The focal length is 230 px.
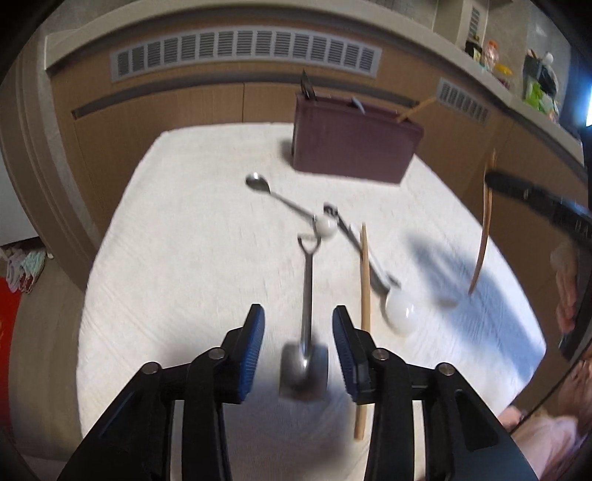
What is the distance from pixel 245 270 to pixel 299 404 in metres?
0.12

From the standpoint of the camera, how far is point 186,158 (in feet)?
0.99

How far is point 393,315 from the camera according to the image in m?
0.18

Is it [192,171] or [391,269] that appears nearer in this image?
[391,269]

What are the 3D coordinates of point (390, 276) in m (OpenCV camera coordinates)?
(0.091, 0.026, 0.208)

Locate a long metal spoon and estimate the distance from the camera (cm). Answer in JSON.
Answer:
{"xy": [281, 200], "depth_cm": 26.3}

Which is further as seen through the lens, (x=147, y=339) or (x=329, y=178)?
(x=329, y=178)

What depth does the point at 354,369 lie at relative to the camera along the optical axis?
0.232 feet

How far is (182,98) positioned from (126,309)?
17.03 inches

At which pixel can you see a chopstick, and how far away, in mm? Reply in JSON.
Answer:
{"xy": [365, 296], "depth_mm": 189}

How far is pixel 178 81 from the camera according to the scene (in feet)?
1.07

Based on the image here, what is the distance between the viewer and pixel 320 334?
16.4cm

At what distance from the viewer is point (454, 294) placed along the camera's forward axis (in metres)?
0.20

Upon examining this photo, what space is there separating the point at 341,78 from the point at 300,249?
1.393 ft

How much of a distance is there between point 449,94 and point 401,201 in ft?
1.56

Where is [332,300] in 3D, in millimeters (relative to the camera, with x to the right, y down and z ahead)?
(29, 42, 185)

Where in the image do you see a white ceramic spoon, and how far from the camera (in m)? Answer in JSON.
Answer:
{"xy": [402, 315], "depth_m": 0.182}

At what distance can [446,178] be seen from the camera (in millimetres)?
666

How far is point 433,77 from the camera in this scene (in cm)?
38.1

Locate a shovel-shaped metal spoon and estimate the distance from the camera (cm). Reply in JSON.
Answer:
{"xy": [306, 315], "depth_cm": 17.0}
